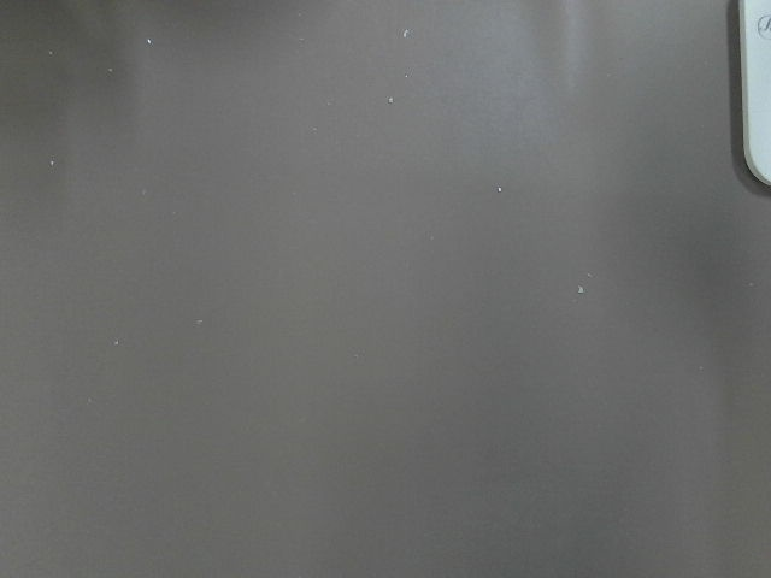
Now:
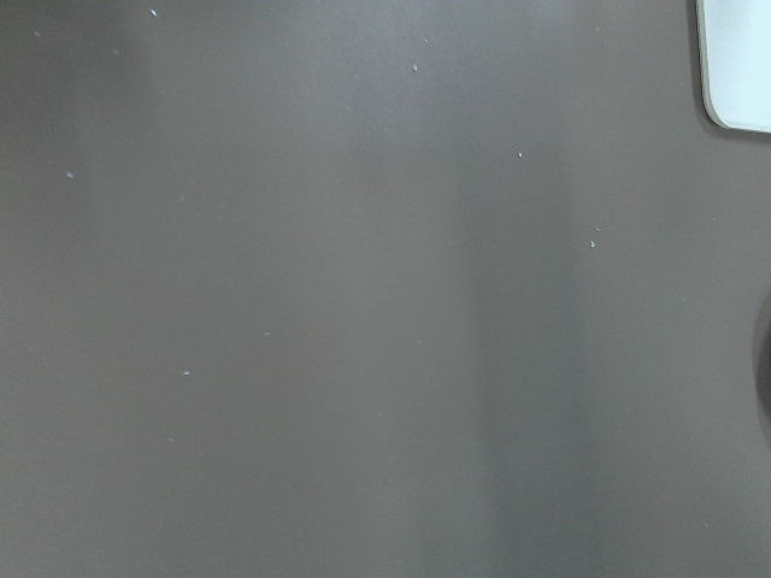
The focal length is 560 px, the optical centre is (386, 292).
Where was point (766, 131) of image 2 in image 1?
out of view
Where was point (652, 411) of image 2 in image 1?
[570, 478]
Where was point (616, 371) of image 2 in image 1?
[528, 424]
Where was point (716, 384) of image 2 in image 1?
[665, 467]
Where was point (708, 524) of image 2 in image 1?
out of view
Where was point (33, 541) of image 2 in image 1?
out of view
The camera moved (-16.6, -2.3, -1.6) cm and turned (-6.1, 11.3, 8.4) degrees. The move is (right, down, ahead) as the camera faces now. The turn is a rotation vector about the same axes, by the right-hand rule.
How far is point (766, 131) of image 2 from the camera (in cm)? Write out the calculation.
Match in image 1: out of view, so can't triangulate
Depth ≈ 60.2 cm
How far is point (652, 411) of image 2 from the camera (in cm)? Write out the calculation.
Match in image 1: (570, 478)
Lens distortion: small
Without the rotation = (570, 478) rotated by (6.1, -11.3, -8.4) degrees = (470, 388)
Disparity in x = 470 − 652 = -182 px
Pixels from centre = 470 − 386 = 84 px
Depth = (focal length × move right − pixels from centre × move ahead) ÷ disparity = (560 × (-16.6) − 84 × (-1.6)) ÷ (-182) = (-9296 − (-134.4)) ÷ (-182) = -9161.6 ÷ (-182) = 50.3 cm
